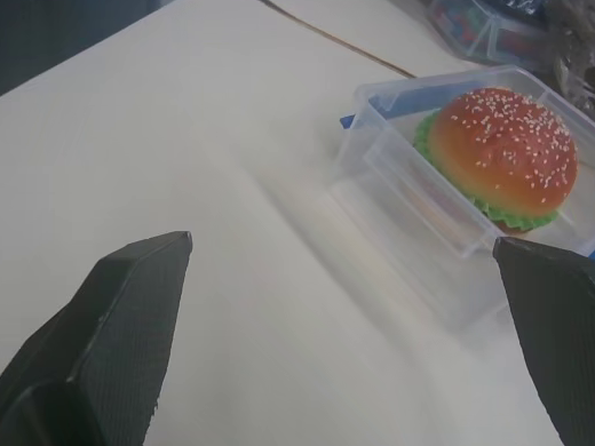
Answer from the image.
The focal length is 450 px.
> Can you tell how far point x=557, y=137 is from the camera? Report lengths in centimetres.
25.1 centimetres
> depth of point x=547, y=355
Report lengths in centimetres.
7.9 centimetres
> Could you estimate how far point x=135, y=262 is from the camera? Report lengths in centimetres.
7.5 centimetres
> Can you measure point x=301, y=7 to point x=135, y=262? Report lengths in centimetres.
37.9 centimetres
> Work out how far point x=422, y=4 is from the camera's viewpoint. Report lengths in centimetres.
47.6 centimetres
